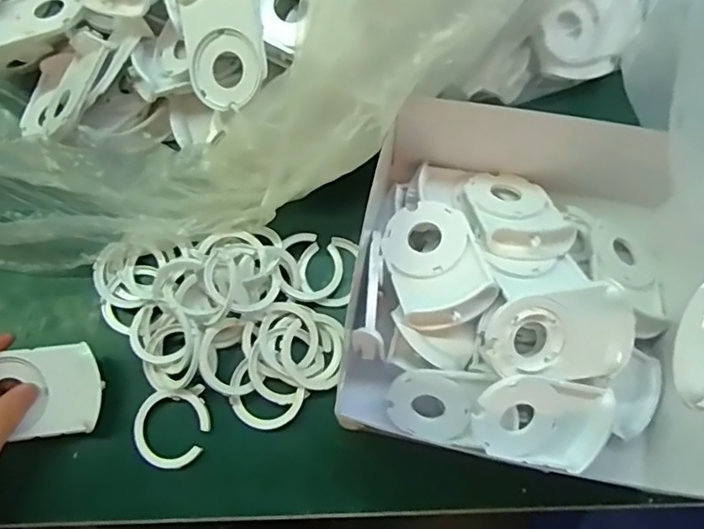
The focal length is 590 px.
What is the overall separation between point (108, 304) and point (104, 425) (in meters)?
0.08

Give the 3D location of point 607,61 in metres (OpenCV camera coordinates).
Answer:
(0.197, -0.156, 0.458)

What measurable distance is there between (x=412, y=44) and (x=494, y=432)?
0.23 meters

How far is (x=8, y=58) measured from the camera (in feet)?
1.45

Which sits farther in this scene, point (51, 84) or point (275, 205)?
point (51, 84)

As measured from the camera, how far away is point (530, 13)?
1.331ft

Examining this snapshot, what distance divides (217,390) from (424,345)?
141 mm

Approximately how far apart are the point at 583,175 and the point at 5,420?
0.41 metres

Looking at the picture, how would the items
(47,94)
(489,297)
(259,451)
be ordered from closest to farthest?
(489,297)
(259,451)
(47,94)

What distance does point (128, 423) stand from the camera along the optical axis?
0.39 m

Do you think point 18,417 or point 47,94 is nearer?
point 18,417

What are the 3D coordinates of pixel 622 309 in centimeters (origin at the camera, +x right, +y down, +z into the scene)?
(15.4, 2.5, 33.8)

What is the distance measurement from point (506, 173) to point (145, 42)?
0.28m

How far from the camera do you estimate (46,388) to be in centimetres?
37.9

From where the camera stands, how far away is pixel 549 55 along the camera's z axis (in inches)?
17.53

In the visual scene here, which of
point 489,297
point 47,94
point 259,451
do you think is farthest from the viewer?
point 47,94

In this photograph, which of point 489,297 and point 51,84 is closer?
point 489,297

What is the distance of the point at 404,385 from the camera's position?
366 mm

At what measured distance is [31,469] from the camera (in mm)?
378

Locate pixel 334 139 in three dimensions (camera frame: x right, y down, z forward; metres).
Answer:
(-0.010, -0.074, 0.346)

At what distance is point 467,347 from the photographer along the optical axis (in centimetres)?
37.0

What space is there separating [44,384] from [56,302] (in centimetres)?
7.6

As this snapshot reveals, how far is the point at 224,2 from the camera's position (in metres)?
0.38
